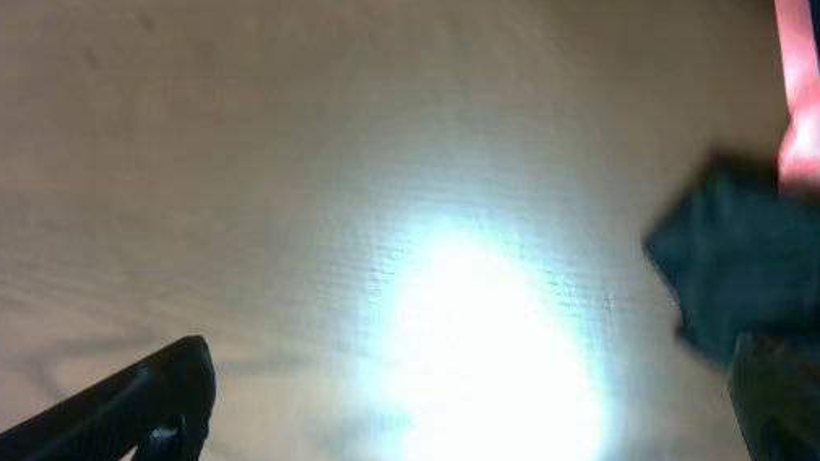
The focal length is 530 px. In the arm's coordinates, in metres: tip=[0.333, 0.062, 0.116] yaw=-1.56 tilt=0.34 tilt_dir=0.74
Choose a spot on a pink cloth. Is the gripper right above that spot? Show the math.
Pink cloth: pixel (809, 153)
Where the gripper would land: (539, 215)
Error right in the picture ≈ 0.093 m
Error up in the picture ≈ 0.030 m
Picture right, in the arm's axes = (cos(yaw), sin(yaw)) = (cos(-1.56), sin(-1.56)) = (0.011, -1.000)
Picture up, in the arm's axes = (-sin(yaw), cos(yaw)) = (1.000, 0.011)
Move = error right × picture right + error up × picture up = 0.093 × (0.011, -1.000) + 0.030 × (1.000, 0.011) = (0.031, -0.093) m
New position = tip + move = (0.333, 0.062) + (0.031, -0.093) = (0.364, -0.031) m
Length of the move = √(0.031² + (-0.093)²) = 0.098 m
Lined up (within 0.02 m)? 0.098 ≥ 0.02, so no
